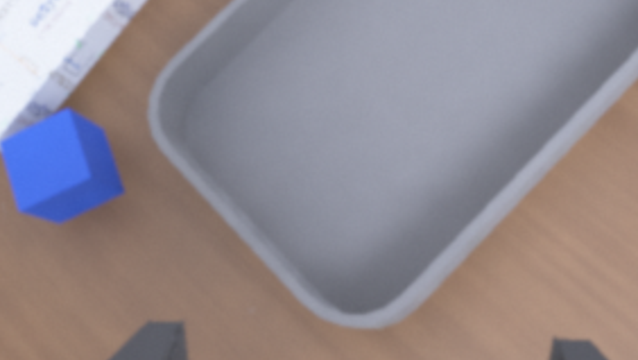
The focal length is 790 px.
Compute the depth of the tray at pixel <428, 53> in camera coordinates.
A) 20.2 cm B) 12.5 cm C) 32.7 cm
C) 32.7 cm
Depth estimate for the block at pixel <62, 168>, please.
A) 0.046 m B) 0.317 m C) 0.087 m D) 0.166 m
B) 0.317 m
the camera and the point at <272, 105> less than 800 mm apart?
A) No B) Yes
B) Yes
